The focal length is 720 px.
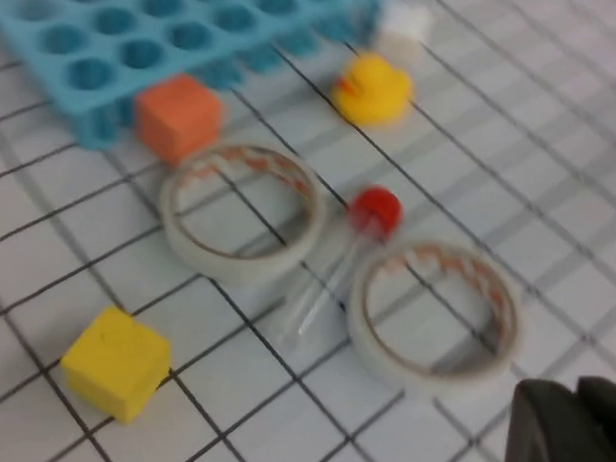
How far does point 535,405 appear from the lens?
0.103 m

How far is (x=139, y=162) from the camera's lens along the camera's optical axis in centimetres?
43.7

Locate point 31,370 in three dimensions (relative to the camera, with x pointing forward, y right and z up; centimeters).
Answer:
(35.4, -13.6, -6.9)

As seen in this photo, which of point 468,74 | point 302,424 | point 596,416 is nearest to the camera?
point 596,416

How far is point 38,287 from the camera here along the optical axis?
1.246 feet

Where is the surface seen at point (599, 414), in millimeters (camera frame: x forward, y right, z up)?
(99, 39, -25)

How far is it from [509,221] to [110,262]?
24.2 cm

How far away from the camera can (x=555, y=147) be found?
1.655ft

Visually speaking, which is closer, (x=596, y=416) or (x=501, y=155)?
(x=596, y=416)

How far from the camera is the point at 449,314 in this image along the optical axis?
16.01 inches

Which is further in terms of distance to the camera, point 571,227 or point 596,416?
point 571,227

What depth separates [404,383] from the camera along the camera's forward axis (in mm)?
366

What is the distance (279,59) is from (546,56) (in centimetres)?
20.8

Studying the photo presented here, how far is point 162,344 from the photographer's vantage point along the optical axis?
1.095 ft

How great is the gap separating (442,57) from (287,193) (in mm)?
187

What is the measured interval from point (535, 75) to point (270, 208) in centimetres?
24.5

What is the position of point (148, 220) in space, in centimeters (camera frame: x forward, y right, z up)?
(41.4, -9.1, 0.6)

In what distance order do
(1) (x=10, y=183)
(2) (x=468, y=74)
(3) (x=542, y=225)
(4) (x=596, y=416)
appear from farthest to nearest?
(2) (x=468, y=74) → (3) (x=542, y=225) → (1) (x=10, y=183) → (4) (x=596, y=416)

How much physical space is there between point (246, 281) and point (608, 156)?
0.275 meters

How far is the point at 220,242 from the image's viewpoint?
41.0 cm

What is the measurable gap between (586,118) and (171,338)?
33.9 centimetres

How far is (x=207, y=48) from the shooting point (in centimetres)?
44.0

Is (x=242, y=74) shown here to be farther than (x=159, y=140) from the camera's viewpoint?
Yes
